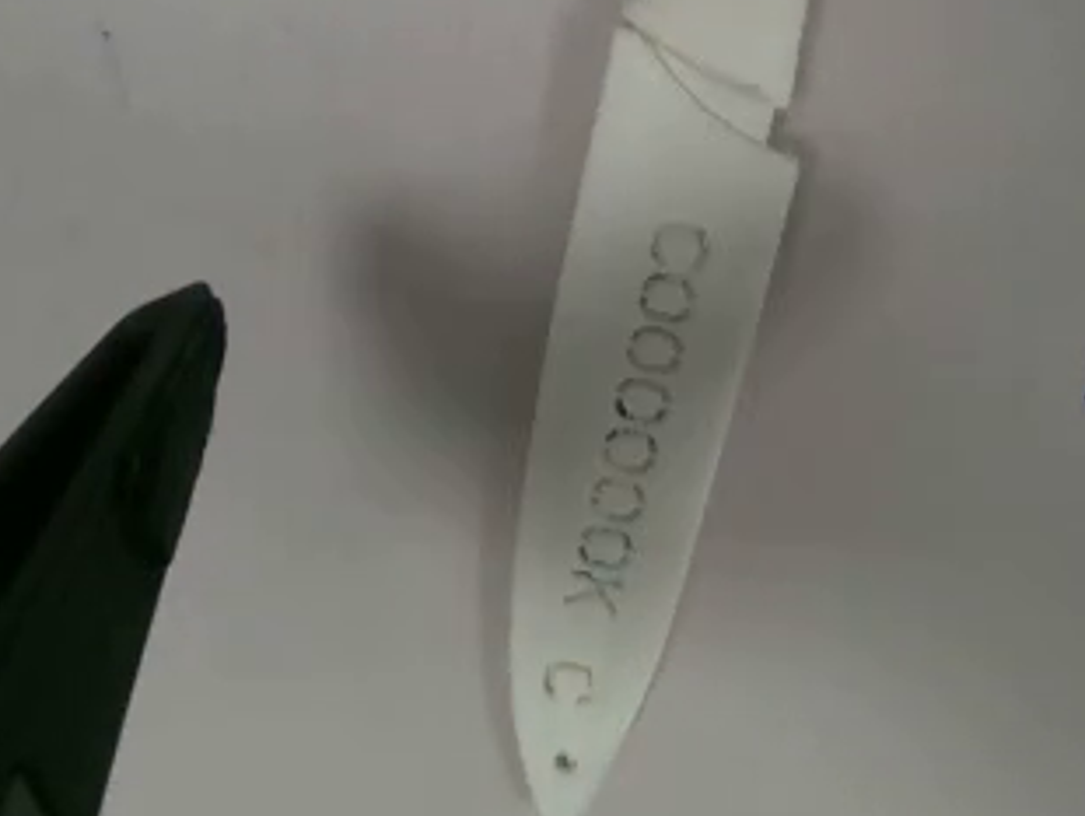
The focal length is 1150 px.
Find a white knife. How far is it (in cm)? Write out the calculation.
Position in the image: (687, 176)
Endpoints: (567, 245), (765, 289)
Size in pixels = √((765 − 567)² + (289 − 245)²) = 203 px
True size ≈ 2.8 cm
Depth = focal length × true size ÷ size in pixels = 1150 × 2.8 ÷ 203 = 15.9 cm
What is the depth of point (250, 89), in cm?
15.6
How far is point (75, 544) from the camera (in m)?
0.08
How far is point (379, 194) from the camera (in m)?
0.16
